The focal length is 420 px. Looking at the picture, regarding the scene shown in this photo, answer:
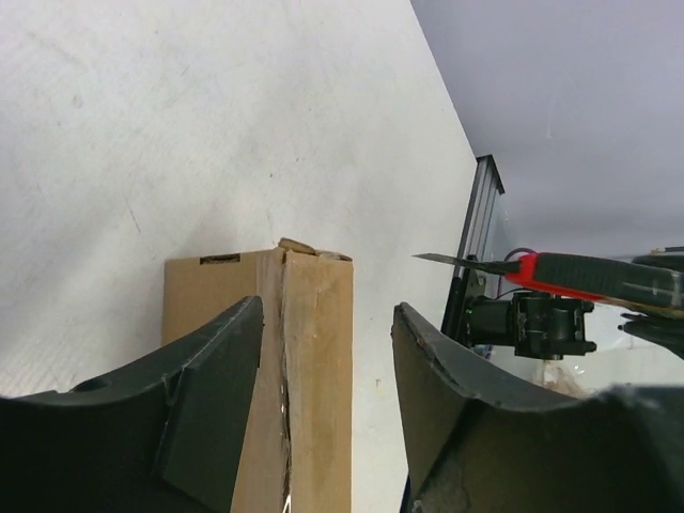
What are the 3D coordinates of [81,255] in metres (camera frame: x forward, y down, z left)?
(0.198, -0.003, 0.123)

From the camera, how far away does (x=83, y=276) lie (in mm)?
199

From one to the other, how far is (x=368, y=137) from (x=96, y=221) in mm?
274

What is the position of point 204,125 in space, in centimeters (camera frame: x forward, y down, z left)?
(26.0, -8.4, 8.4)

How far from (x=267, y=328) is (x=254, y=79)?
0.648 ft

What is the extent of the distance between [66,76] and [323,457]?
21.8cm

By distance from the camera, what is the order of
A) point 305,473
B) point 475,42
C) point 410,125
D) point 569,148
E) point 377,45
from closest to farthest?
point 305,473 < point 377,45 < point 410,125 < point 475,42 < point 569,148

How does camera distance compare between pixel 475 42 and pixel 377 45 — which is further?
pixel 475 42

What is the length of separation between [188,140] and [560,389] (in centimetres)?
96.2

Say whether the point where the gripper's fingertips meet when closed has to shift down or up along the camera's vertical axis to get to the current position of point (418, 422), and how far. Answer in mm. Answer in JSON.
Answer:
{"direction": "down", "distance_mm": 18}

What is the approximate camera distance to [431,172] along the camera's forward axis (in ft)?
1.737

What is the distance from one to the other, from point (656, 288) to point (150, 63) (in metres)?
0.277

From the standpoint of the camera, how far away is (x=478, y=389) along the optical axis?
0.238ft

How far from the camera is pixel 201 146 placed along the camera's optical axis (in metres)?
0.257

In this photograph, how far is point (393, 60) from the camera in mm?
466

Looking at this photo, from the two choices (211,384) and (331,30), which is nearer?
(211,384)

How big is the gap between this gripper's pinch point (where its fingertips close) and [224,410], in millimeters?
56

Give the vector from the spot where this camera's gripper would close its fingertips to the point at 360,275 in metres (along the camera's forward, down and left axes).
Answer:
(0.238, -0.004, -0.024)

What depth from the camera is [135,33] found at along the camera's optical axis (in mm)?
227

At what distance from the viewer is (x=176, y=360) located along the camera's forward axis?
0.089 m

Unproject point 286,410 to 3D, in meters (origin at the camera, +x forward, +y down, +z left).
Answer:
(0.178, 0.063, 0.022)

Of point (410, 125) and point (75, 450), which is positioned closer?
point (75, 450)

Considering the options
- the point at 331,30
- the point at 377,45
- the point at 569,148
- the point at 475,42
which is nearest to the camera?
the point at 331,30

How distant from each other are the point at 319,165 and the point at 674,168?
601 mm

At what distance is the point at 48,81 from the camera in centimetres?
19.2

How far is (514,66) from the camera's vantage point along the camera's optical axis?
594 mm

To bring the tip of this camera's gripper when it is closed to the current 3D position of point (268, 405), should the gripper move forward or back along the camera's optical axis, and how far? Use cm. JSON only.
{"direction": "forward", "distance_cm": 3.0}
